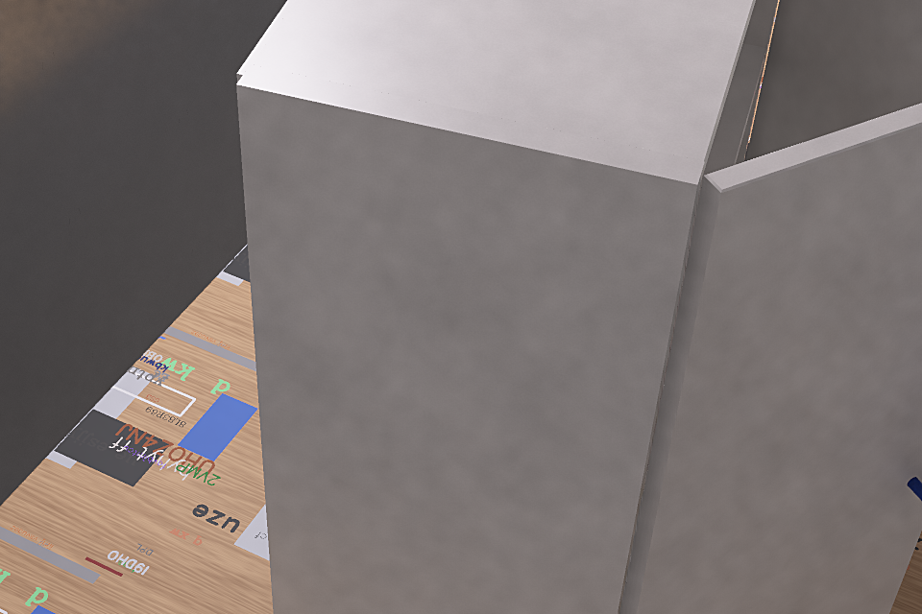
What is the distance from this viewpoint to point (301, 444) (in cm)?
93.5

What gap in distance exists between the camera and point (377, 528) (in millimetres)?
968

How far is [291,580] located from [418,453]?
0.583 feet

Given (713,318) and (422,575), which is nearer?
(713,318)

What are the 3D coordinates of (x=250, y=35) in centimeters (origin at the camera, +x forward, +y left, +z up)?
(170.6, 22.5, 29.0)

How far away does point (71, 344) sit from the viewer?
5.242 feet

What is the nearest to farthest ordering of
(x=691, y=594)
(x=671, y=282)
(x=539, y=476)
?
(x=671, y=282)
(x=539, y=476)
(x=691, y=594)

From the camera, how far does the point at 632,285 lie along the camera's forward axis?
2.546ft

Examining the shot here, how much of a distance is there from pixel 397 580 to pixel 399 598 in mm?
18

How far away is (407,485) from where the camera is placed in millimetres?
932

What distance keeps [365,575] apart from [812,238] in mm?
380

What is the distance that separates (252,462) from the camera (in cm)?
123.7

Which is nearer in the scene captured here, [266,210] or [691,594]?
[266,210]

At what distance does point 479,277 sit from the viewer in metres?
0.802

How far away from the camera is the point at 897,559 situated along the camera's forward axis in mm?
1086

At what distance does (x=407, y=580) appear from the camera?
99.6 cm

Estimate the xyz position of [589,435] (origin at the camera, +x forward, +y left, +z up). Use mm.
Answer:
(857, -69, -69)

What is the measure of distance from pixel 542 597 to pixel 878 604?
29.1 cm

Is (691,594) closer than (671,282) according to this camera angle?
No

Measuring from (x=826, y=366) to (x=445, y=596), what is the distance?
285mm

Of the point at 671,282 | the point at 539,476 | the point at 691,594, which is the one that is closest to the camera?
the point at 671,282

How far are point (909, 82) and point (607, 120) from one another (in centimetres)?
42.5

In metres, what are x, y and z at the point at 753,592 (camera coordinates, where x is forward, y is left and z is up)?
(1.009, -0.185, -0.181)
